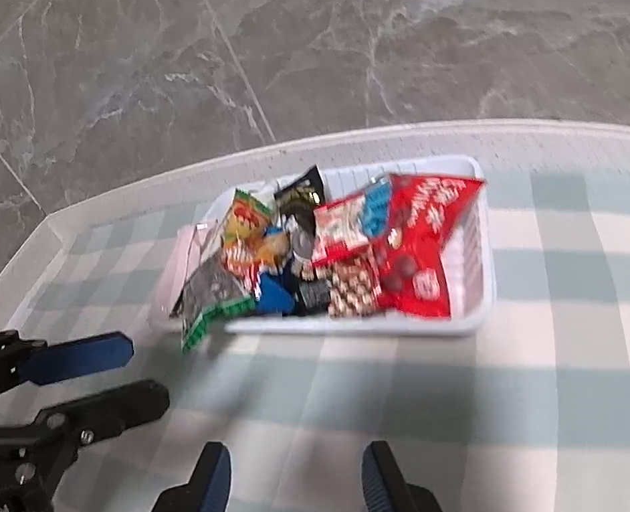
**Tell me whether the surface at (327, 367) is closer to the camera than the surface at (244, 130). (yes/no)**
Yes.

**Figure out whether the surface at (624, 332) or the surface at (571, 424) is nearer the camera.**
The surface at (571, 424).

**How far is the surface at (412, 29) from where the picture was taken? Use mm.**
312 mm.

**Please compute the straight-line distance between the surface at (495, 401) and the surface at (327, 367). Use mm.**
116 mm.

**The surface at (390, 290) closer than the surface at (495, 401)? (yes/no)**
No.

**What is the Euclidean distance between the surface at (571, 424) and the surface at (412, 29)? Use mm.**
322 mm.

